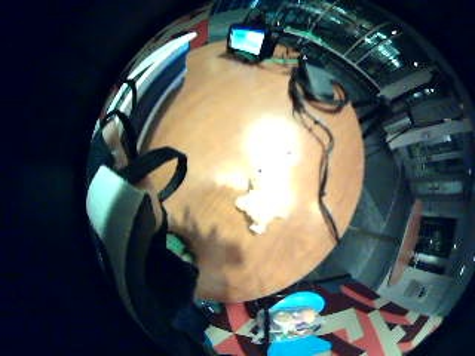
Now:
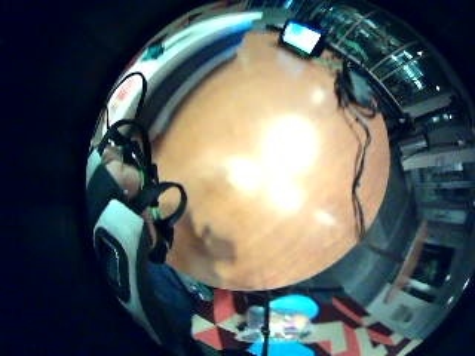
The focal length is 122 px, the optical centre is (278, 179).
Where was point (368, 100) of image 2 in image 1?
[331, 93]
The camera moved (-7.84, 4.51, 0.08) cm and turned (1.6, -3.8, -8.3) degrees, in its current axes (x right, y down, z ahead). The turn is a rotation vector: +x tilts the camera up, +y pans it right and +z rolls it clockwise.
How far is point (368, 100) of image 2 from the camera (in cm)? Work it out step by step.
Same point in image 1: (331, 93)
Lens distortion: too large to triangulate
Depth by eye ≈ 22.1 cm
